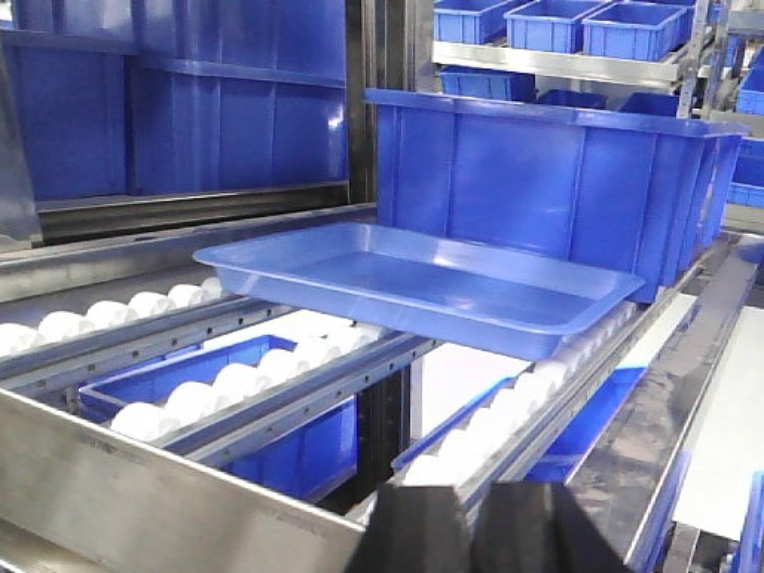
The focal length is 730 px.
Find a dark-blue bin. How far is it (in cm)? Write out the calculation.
Pixel: (604, 189)
Endpoints: (544, 253), (558, 108)
Size in the image = sqrt((558 - 544)**2 + (253 - 108)**2) = 146 px
Physical size ~ 14.2 cm
Distance from the camera = focal length * physical size / size in the image = 730 * 14.2 / 146 = 71.0 cm
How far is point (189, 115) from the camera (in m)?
0.837
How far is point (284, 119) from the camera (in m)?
0.900
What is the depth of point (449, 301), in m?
0.630
